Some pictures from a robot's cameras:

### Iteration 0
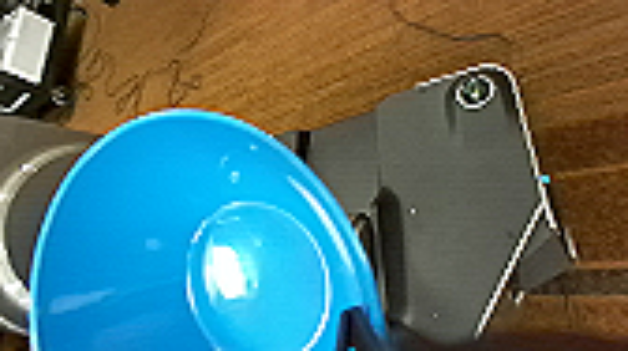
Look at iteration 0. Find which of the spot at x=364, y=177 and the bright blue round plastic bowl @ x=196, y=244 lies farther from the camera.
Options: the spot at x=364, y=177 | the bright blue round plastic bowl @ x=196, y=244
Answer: the spot at x=364, y=177
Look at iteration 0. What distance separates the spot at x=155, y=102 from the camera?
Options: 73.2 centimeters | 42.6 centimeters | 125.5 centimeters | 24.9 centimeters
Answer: 125.5 centimeters

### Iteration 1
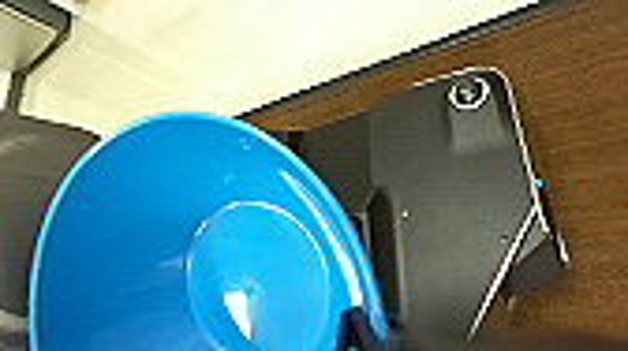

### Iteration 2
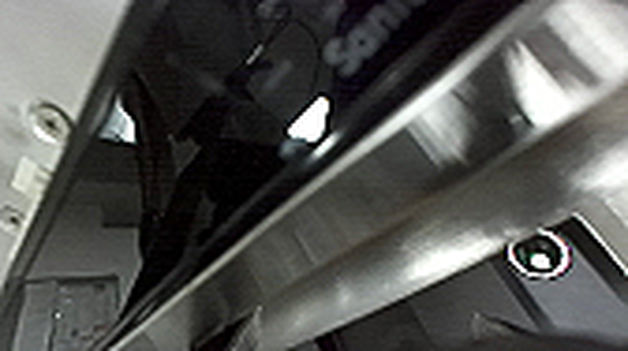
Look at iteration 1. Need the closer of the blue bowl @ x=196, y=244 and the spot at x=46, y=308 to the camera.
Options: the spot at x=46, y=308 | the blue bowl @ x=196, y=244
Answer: the spot at x=46, y=308
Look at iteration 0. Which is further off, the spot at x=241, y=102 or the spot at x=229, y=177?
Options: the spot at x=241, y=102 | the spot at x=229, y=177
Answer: the spot at x=241, y=102
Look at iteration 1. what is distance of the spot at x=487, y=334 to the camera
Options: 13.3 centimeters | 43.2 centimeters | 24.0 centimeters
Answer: 43.2 centimeters
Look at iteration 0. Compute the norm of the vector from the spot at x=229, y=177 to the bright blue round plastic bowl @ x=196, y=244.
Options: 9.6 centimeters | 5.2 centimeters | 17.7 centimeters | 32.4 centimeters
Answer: 5.2 centimeters
